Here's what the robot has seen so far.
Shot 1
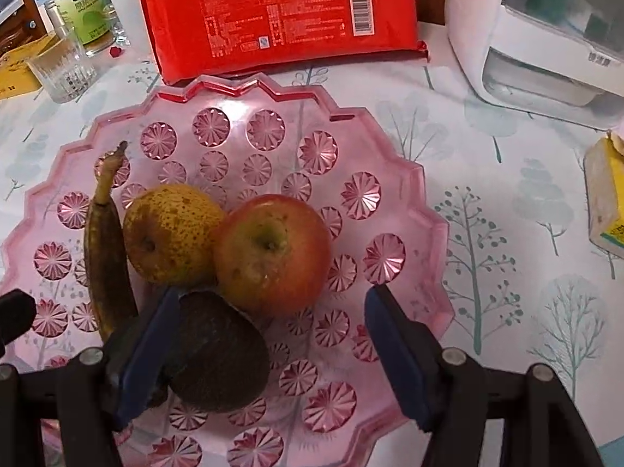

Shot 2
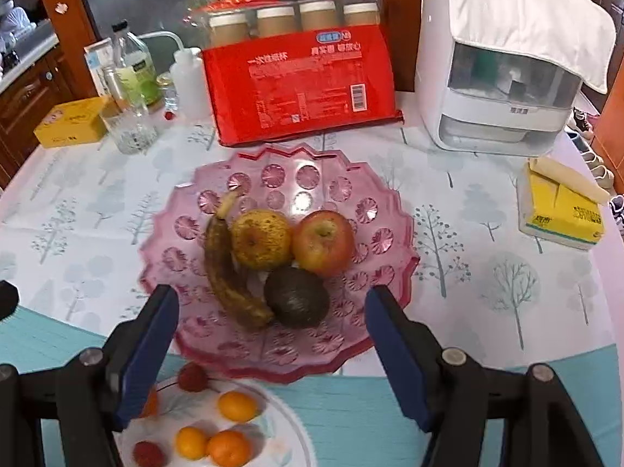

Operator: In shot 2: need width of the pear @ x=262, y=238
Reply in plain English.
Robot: It's about 6.3 centimeters across.
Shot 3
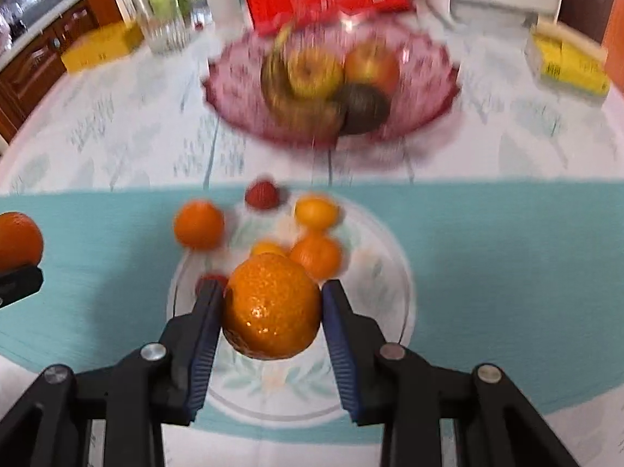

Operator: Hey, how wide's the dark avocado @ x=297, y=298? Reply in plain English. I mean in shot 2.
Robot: Something like 5.7 centimeters.
